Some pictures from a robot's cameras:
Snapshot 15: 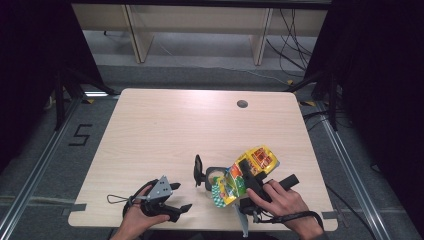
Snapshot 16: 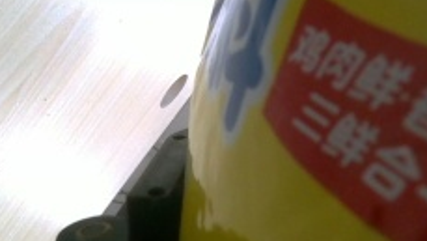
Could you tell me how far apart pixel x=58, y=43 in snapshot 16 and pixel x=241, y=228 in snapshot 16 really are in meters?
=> 0.219
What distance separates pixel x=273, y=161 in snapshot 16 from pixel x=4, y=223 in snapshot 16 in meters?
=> 0.395
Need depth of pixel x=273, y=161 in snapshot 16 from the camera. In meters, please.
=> 0.061
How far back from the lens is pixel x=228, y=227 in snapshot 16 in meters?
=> 0.070
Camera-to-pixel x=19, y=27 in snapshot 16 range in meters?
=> 0.217
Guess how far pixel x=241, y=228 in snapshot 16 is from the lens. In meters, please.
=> 0.068
